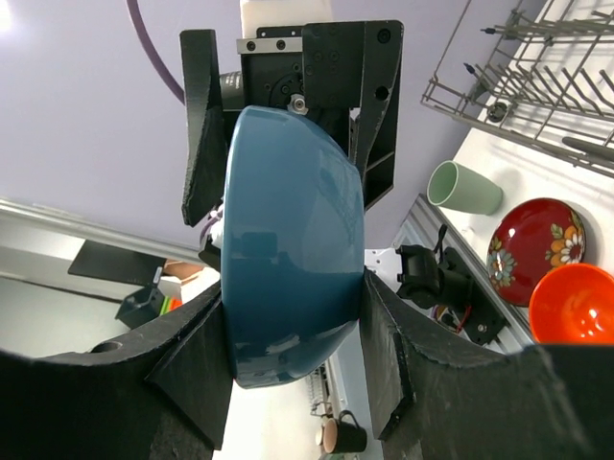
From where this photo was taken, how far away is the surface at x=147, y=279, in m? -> 0.94
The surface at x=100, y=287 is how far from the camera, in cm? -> 315
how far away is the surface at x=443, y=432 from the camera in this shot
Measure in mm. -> 57
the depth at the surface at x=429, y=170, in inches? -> 34
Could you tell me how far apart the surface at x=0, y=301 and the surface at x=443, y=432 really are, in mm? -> 3727
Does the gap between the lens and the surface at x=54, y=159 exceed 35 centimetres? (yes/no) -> Yes.
